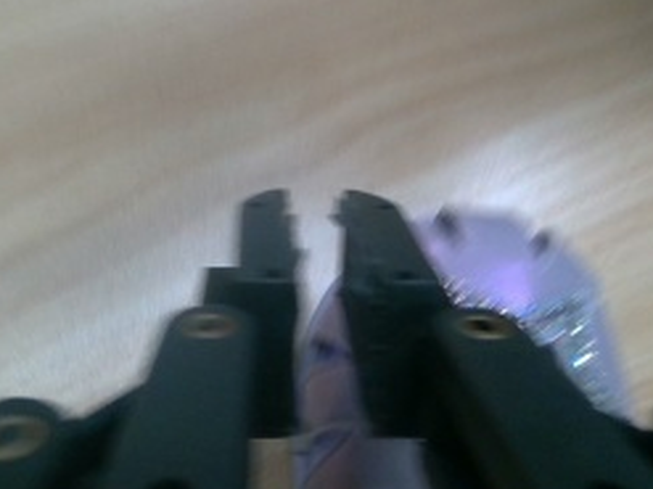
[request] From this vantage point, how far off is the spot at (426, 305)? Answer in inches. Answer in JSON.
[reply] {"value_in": 3.3}
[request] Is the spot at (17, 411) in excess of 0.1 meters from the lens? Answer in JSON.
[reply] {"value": false}
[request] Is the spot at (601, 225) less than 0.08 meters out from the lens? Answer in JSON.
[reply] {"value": false}
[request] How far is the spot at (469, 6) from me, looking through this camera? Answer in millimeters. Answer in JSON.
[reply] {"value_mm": 195}
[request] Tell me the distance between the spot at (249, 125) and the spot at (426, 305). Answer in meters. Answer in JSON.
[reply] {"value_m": 0.103}
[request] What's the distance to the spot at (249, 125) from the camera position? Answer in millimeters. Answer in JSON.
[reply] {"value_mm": 169}
